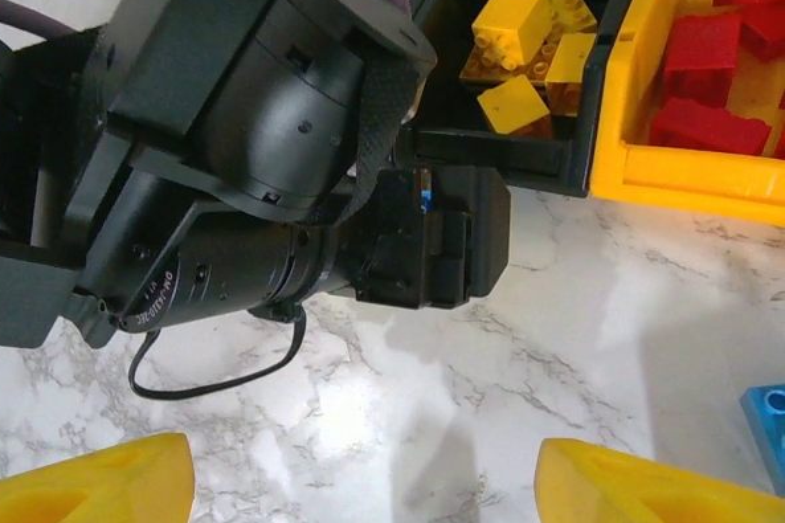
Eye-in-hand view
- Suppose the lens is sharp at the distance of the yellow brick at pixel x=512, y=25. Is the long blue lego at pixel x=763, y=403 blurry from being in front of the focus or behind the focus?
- In front of the focus.
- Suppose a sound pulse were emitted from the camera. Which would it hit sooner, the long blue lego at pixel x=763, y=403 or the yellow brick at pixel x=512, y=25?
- The long blue lego.
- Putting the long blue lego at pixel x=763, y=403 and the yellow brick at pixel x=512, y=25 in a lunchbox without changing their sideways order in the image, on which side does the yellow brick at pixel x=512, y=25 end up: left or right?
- Left.
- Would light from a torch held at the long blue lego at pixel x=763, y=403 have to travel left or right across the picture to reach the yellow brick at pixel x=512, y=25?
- Left.
